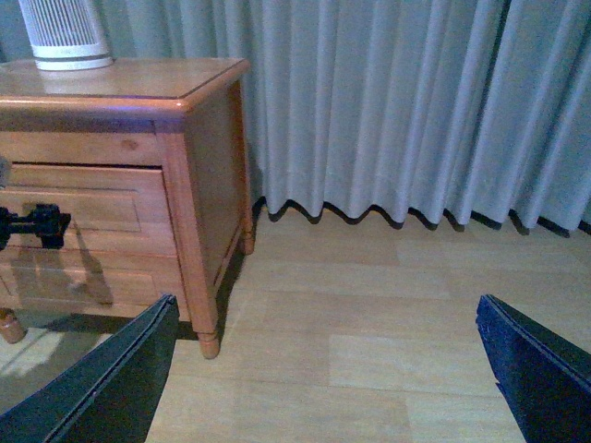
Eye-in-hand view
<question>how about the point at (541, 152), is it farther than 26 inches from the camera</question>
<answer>Yes.</answer>
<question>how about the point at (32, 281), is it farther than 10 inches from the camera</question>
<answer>Yes.</answer>
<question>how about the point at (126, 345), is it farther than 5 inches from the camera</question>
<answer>No.</answer>
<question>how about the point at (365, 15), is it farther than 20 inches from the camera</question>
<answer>Yes.</answer>
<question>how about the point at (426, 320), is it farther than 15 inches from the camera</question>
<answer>Yes.</answer>
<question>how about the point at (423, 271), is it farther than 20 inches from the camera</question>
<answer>Yes.</answer>
